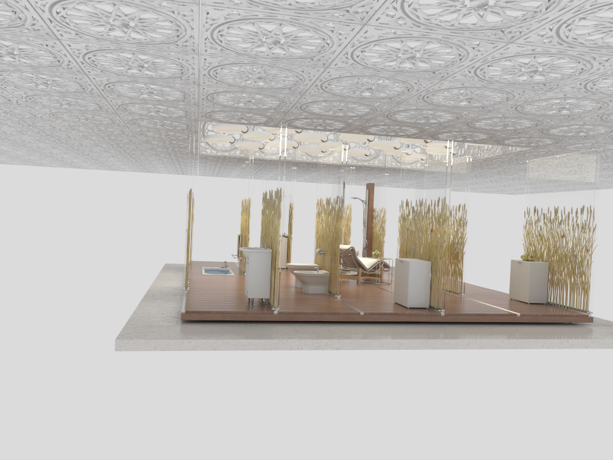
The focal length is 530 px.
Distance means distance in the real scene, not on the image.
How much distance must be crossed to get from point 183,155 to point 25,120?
4.79 meters

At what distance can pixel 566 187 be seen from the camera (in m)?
8.97

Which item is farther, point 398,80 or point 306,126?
point 306,126

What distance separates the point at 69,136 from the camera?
11.0m

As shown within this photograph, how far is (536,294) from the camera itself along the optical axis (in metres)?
9.27

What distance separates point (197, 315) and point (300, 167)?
8.81 meters

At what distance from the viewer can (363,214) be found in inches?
589

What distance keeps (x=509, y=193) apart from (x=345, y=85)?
18.2 m

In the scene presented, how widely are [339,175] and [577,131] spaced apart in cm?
371

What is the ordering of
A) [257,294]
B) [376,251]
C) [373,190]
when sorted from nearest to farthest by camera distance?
[257,294], [376,251], [373,190]

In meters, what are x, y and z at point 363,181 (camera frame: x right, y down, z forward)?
(2.09, -1.78, 19.61)

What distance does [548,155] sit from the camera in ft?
34.9

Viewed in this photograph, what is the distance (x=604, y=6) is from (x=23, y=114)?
331 inches

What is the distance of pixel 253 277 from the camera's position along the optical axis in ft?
25.1

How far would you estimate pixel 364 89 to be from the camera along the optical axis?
606 cm

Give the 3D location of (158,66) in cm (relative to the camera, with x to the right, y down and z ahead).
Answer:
(-152, -168, 546)

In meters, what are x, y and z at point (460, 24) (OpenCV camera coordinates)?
(1.16, -1.54, 3.98)

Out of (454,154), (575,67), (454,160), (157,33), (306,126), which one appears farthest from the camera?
(454,154)

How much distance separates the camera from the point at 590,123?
737 centimetres

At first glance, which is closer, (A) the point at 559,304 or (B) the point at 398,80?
(B) the point at 398,80

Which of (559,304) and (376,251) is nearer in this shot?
(559,304)

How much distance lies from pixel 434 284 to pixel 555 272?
2.57 m

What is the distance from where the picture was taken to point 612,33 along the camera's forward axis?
4009 millimetres
